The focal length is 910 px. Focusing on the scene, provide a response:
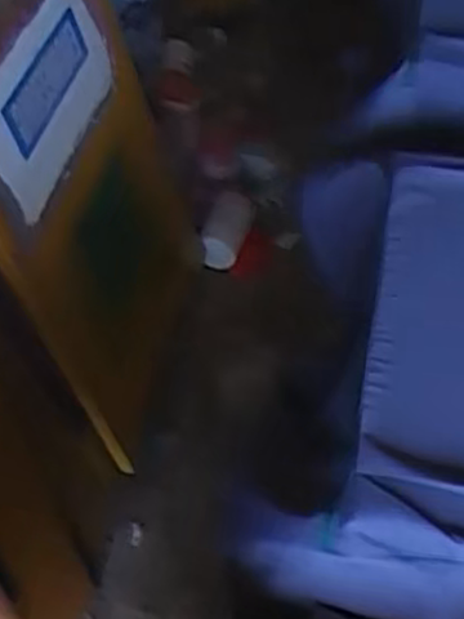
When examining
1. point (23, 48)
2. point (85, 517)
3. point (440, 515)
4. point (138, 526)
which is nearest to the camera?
point (440, 515)

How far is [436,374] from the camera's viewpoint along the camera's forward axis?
2.423 ft

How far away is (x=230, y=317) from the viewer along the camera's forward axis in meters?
1.900

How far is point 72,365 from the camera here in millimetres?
1369

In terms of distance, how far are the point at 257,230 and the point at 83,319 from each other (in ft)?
2.485

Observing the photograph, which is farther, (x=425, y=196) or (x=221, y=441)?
(x=221, y=441)

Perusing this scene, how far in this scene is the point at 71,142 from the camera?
1.403 meters

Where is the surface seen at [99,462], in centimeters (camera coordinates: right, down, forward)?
(-21.2, 24.5, 148.8)

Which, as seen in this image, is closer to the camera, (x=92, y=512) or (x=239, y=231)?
(x=92, y=512)

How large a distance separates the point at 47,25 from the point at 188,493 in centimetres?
83.9

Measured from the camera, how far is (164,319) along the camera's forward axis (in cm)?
173.1

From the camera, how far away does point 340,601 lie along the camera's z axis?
650mm

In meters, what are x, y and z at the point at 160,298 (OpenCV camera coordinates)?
(-0.133, -0.021, 1.707)

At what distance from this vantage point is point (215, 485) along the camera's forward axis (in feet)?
5.424

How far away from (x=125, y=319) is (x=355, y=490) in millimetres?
956

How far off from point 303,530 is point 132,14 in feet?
5.266

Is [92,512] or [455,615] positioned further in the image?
[92,512]

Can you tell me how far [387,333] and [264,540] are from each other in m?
0.203

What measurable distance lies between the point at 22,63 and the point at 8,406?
0.473 metres

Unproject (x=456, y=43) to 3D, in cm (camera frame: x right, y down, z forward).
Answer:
(25.3, -29.9, 99.4)

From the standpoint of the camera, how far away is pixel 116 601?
5.110ft

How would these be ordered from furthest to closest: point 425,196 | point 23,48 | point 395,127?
point 23,48 > point 395,127 > point 425,196

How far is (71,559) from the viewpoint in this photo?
4.647 feet
